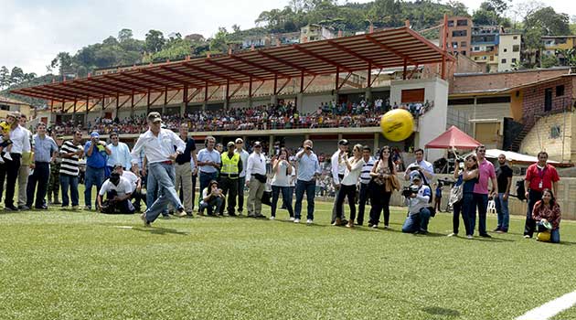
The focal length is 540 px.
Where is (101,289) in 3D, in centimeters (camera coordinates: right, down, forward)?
(-132, 91, 381)

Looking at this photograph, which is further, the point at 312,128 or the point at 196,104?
the point at 196,104

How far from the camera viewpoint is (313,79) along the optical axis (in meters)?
41.3

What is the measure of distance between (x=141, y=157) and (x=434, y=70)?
112ft

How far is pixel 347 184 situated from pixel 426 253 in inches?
153

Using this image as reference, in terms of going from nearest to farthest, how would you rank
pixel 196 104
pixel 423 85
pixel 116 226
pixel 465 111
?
pixel 116 226
pixel 423 85
pixel 465 111
pixel 196 104

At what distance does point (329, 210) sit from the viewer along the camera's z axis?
1764 centimetres

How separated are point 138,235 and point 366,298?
3827 mm

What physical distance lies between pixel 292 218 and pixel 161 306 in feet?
27.5

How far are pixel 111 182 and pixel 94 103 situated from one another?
52689mm

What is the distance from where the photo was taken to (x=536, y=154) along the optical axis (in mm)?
34750

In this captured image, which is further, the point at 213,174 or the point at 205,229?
the point at 213,174

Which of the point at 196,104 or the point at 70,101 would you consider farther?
the point at 70,101

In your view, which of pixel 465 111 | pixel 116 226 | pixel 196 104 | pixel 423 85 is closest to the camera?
pixel 116 226

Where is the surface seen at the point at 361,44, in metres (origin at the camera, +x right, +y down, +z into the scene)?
(4.55, -7.15, 33.41)

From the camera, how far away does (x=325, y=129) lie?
118ft

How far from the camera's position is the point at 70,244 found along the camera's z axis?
19.0 feet

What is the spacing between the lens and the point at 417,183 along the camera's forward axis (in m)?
10.4

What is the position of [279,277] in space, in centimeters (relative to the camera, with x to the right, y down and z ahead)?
(-8, 102, 468)

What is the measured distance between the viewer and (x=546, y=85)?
36812mm

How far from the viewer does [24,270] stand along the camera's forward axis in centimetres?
429

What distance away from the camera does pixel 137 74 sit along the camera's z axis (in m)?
46.0

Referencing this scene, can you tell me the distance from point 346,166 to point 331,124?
2536 centimetres
